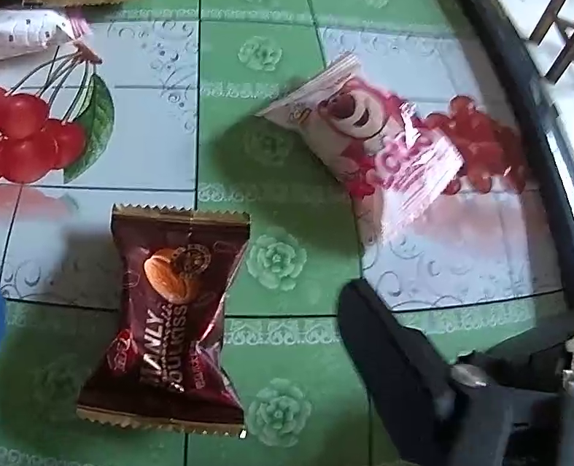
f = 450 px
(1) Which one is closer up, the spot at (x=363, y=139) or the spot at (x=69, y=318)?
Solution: the spot at (x=69, y=318)
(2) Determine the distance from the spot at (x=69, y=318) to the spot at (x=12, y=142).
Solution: 3.1 inches
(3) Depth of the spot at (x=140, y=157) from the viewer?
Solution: 6.4 inches
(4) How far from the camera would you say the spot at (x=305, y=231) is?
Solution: 6.4 inches
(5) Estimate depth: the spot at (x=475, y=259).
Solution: 6.6 inches
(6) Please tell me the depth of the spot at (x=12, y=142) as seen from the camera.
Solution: 6.1 inches
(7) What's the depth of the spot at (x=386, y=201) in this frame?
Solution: 6.0 inches
